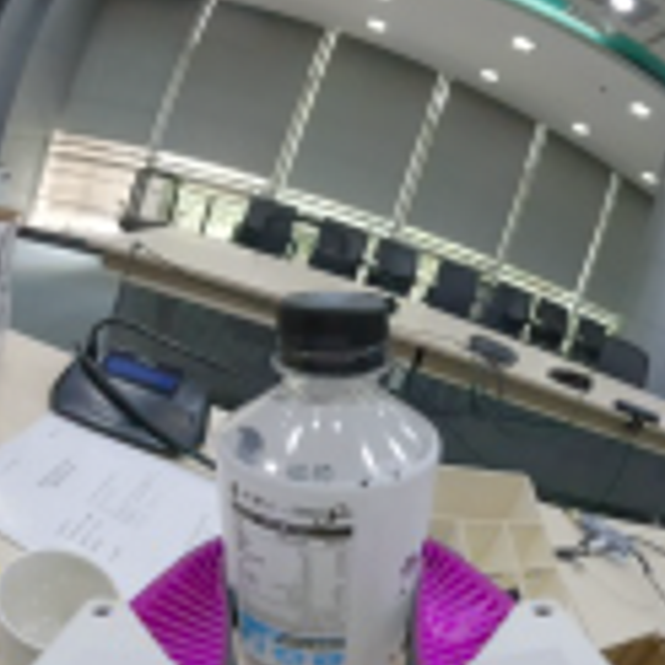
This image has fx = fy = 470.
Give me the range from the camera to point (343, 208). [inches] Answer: About 190.9 in
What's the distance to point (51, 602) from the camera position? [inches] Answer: About 8.8 in
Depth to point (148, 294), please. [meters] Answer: About 1.805 m
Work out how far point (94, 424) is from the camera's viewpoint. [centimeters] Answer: About 50.3 cm
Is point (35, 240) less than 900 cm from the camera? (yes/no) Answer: Yes
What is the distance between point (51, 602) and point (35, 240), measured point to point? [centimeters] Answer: About 496.8 cm
